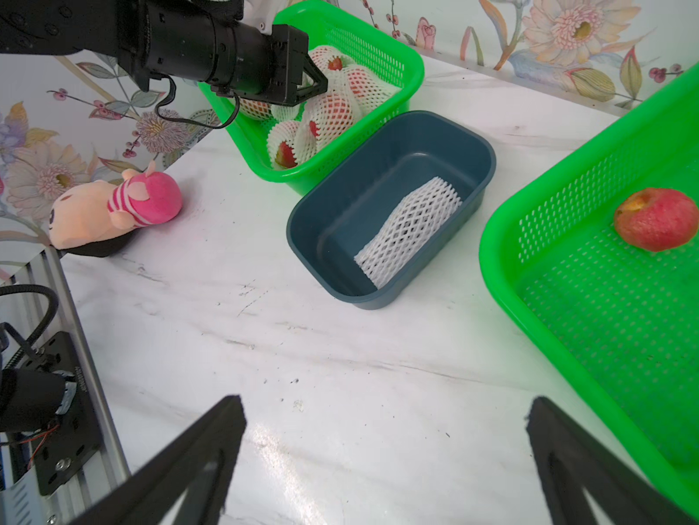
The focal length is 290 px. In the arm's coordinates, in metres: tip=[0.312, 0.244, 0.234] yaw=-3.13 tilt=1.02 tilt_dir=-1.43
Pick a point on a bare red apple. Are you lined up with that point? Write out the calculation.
Bare red apple: pixel (657, 217)
Spot straight below the gripper: (433, 436)
Gap right in the picture ≈ 0.222 m
Gap up in the picture ≈ 0.160 m
Picture right, in the arm's axes = (cos(yaw), sin(yaw)) = (cos(-3.13), sin(-3.13)) = (-1.000, -0.012)
Picture up, in the arm's axes = (-sin(yaw), cos(yaw)) = (0.012, -1.000)
Move = gap right * picture right + gap up * picture up = 0.222 * (-1.000, -0.012) + 0.160 * (0.012, -1.000) = (-0.220, -0.163) m
Goal = tip + move = (0.312, 0.244) + (-0.220, -0.163) = (0.092, 0.081) m
Distance to move = sqrt((-0.220)^2 + (-0.163)^2) = 0.274 m
Lined up (within 0.02 m)? 0.274 >= 0.02, so no
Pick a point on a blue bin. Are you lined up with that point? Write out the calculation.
Blue bin: pixel (421, 146)
Spot straight below the gripper: (433, 436)
Gap right in the picture ≈ 0.012 m, after correcting for the viewing angle (in raw pixels, the point is left of the landing spot)
Gap up in the picture ≈ 0.338 m
Picture right, in the arm's axes = (cos(yaw), sin(yaw)) = (cos(-3.13), sin(-3.13)) = (-1.000, -0.012)
Picture up, in the arm's axes = (-sin(yaw), cos(yaw)) = (0.012, -1.000)
Move = gap right * picture right + gap up * picture up = 0.012 * (-1.000, -0.012) + 0.338 * (0.012, -1.000) = (-0.008, -0.338) m
Goal = tip + move = (0.312, 0.244) + (-0.008, -0.338) = (0.304, -0.094) m
Distance to move = sqrt((-0.008)^2 + (-0.338)^2) = 0.338 m
Lined up (within 0.02 m)? 0.338 >= 0.02, so no
